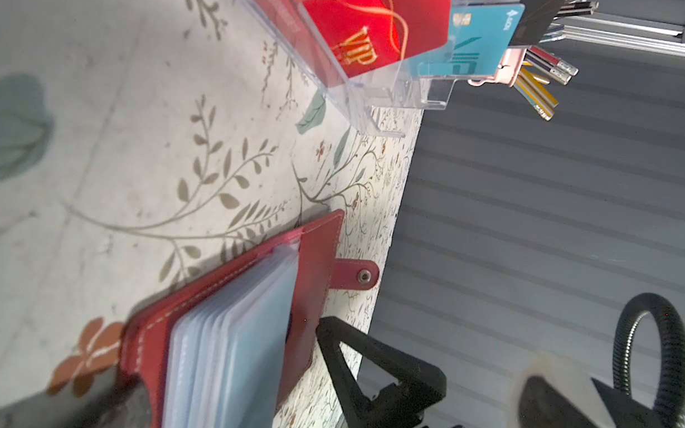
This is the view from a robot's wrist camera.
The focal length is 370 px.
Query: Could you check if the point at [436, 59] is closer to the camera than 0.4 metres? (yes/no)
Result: yes
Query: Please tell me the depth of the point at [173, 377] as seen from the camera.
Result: 0.101 metres
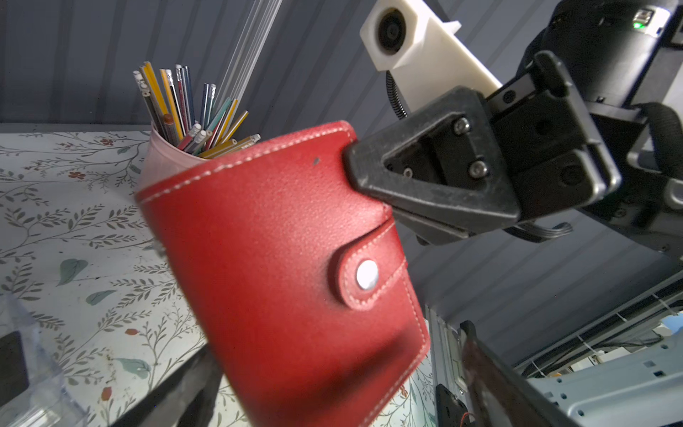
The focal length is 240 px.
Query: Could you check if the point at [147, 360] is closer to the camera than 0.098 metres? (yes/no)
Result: no
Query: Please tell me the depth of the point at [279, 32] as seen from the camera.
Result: 0.552 metres
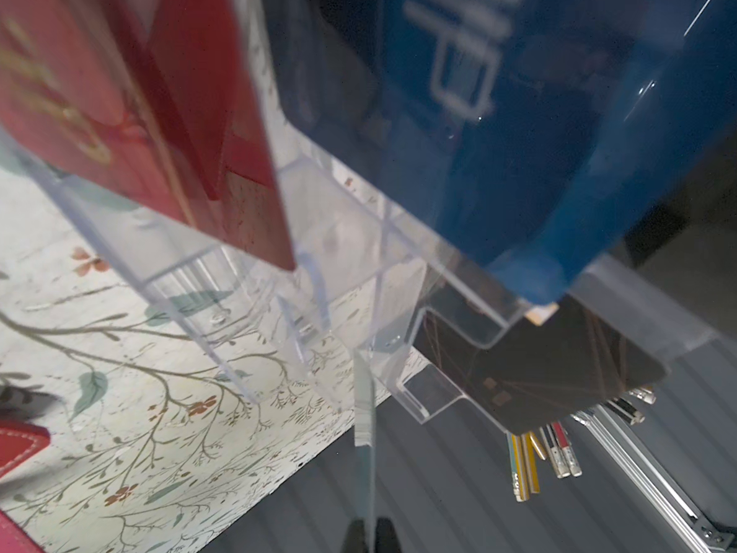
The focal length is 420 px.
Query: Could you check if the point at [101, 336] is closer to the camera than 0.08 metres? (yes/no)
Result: no
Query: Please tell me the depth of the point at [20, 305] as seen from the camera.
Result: 0.100 metres
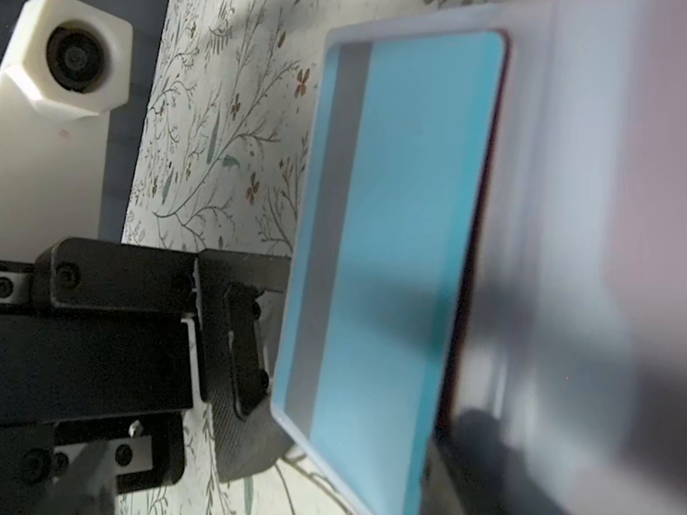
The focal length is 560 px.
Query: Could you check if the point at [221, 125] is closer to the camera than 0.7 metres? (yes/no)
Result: yes
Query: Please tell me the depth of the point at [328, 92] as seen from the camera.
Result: 0.131 metres
